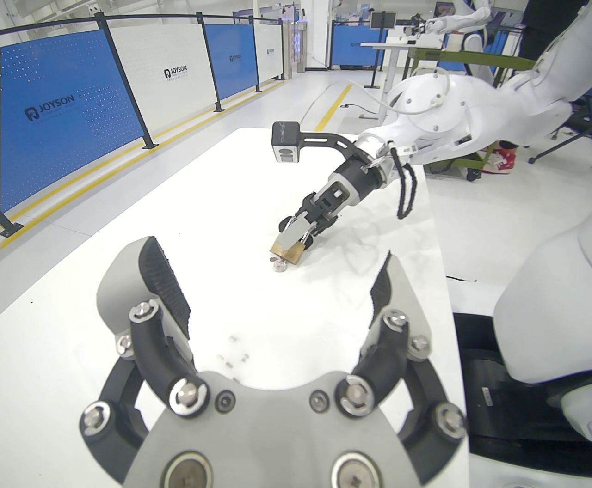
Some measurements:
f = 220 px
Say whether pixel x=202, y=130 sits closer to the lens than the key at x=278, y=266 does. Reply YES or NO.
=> NO
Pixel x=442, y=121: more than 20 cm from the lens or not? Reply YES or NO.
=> YES
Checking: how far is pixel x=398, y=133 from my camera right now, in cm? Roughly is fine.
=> about 26 cm
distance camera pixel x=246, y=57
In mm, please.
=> about 3435 mm
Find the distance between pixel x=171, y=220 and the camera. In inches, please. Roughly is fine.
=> about 17 in
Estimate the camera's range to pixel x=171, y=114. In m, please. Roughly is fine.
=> about 2.49 m
